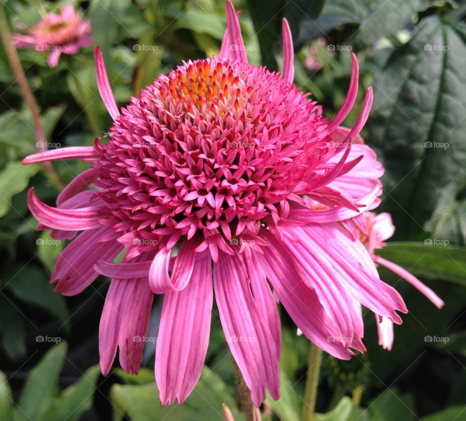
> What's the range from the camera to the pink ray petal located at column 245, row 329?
Around 5.2 in
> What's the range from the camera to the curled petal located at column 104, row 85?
Around 6.3 in
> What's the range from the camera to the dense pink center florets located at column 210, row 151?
Around 5.6 in
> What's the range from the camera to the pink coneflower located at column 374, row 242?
Around 6.9 in
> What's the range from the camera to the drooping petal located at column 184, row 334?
Around 5.2 in
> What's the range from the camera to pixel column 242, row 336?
Around 5.2 in
